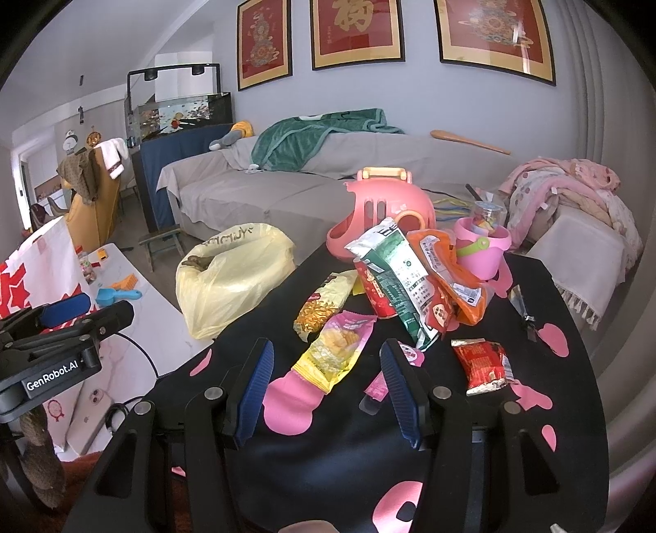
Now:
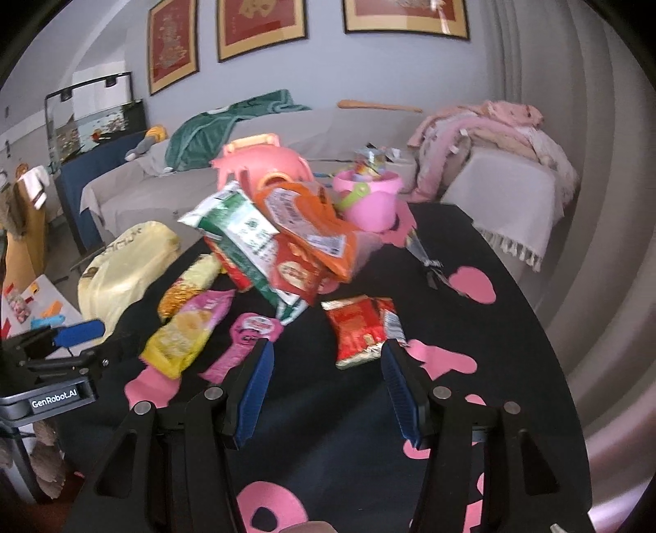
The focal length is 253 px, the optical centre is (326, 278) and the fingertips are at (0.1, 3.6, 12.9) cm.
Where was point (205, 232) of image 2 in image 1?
[370, 263]
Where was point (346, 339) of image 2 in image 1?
[476, 373]
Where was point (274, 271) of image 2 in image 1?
[423, 309]
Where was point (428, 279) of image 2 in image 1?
[528, 332]
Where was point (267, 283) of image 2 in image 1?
[415, 317]
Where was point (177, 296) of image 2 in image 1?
[318, 312]
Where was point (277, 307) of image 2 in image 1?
[417, 338]
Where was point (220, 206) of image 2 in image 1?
[385, 242]
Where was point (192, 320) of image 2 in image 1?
[335, 338]
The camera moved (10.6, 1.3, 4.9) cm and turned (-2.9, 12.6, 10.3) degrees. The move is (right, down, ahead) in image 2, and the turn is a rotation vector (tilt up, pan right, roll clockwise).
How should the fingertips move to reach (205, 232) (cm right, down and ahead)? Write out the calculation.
Same point in image 1: (370, 263)
Lens distortion: too large to triangulate
Depth by eye: about 23.6 cm
Right of the camera: about -12.4 cm
Down from the camera: about -4.8 cm
From the fingertips = (right, down, depth) - fingertips = (-12.4, -4.8, 23.6) - (0.1, 3.6, 12.9) = (-12.5, -8.4, 10.7) cm
Would closing now pinch that exact spot? no
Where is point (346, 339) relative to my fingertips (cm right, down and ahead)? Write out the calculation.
Same point in image 1: (476, 373)
Lens distortion: too large to triangulate
Depth by eye: about 20.8 cm
Right of the camera = (x - centre x) * depth / focal length = (346 - 326) * 20.8 / 253 = 1.6 cm
Down from the camera = (y - centre y) * depth / focal length = (339 - 278) * 20.8 / 253 = 5.0 cm
From the fingertips = (right, down, depth) - fingertips = (1.6, 5.0, 20.8) - (0.1, 3.6, 12.9) = (1.5, 1.4, 7.9) cm
Would closing now pinch that exact spot? no
